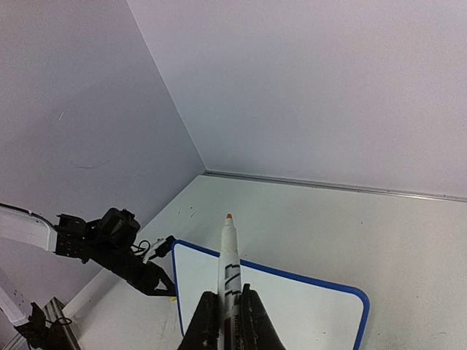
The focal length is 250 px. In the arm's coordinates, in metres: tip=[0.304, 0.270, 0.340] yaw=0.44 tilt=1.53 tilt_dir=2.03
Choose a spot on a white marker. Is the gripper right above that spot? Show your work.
White marker: pixel (231, 255)
Going straight down, the gripper lands: below the picture
Gap right in the picture ≈ 0.002 m
Gap up in the picture ≈ 0.020 m
Picture right, in the arm's axes = (cos(yaw), sin(yaw)) = (cos(0.44), sin(0.44)) = (0.905, 0.426)
Picture up, in the arm's axes = (-sin(yaw), cos(yaw)) = (-0.426, 0.905)
Move = gap right × picture right + gap up × picture up = 0.002 × (0.905, 0.426) + 0.020 × (-0.426, 0.905) = (-0.007, 0.019) m
New position = tip + move = (0.304, 0.270) + (-0.007, 0.019) = (0.297, 0.289) m
Length of the move = √((-0.007)² + 0.019²) = 0.02025 m
Lined up (within 0.02 m)? 0.02025 ≥ 0.02, so no
